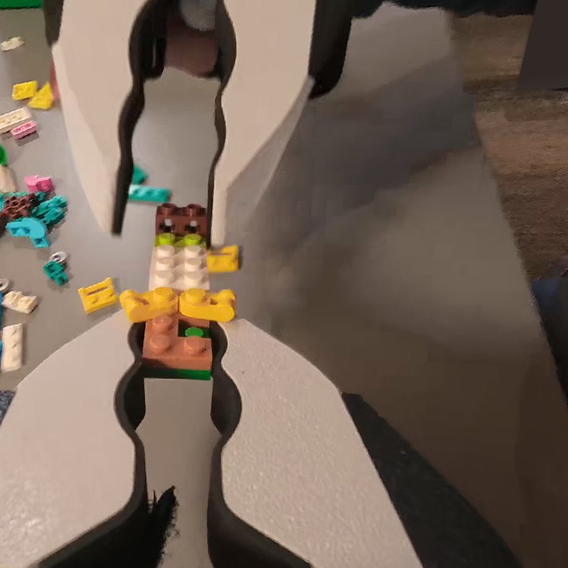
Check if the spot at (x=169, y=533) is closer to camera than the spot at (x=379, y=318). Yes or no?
Yes.
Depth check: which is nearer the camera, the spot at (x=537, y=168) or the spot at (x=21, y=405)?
That would be the spot at (x=21, y=405).
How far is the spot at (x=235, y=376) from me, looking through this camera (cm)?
About 10 cm.
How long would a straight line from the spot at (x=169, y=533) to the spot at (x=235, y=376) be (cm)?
Roughly 9 cm.
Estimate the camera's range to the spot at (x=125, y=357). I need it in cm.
10 cm or so.
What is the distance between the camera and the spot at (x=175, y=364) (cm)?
Looks like 10 cm.
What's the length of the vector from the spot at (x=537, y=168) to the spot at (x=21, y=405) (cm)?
Close to 156 cm.
